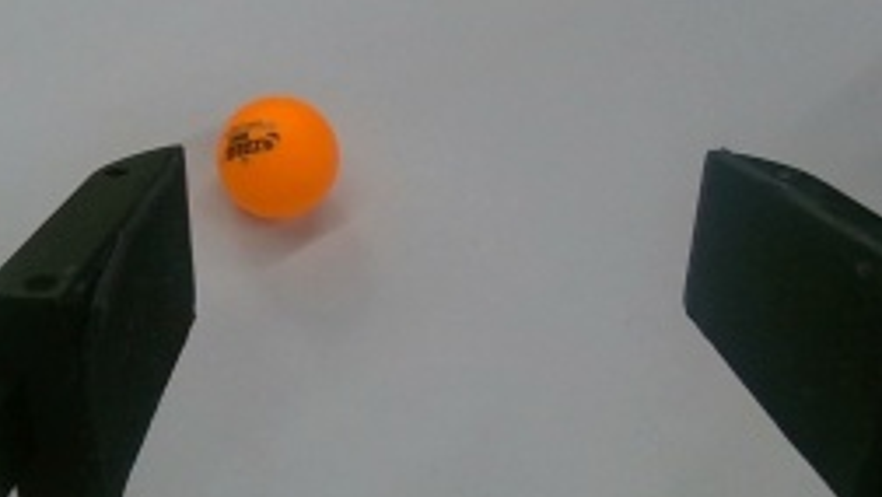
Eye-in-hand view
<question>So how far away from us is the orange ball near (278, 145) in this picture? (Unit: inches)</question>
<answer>9.2 inches or so.</answer>
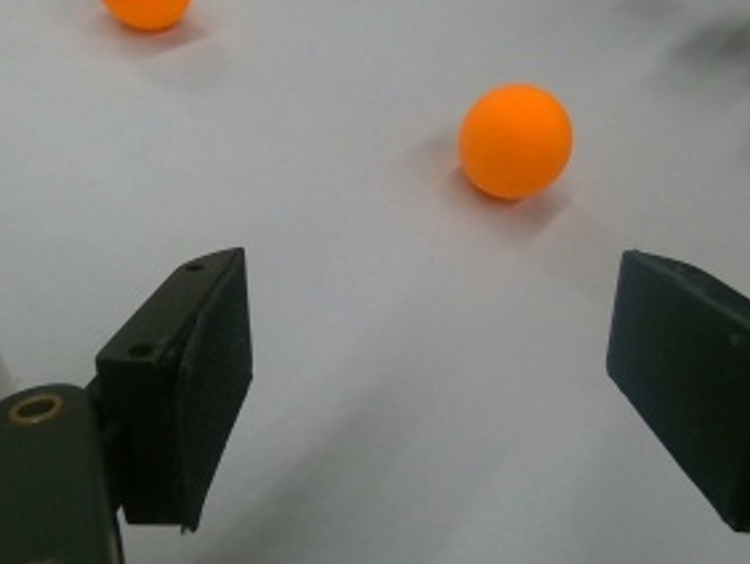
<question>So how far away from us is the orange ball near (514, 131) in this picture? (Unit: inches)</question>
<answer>7.5 inches or so.</answer>
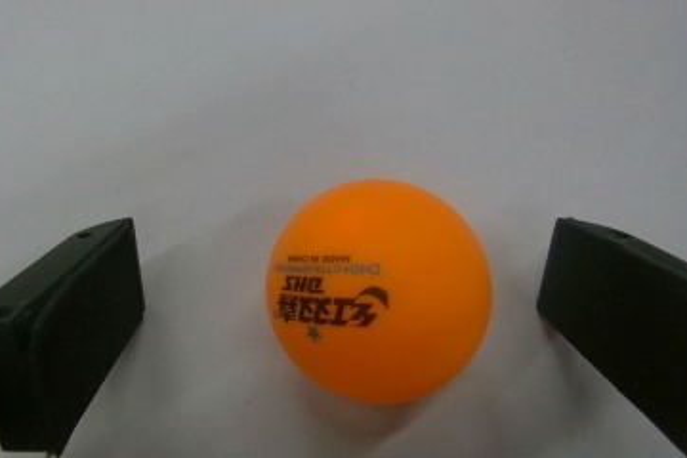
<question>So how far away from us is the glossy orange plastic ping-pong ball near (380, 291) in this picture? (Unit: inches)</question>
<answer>2.3 inches or so.</answer>
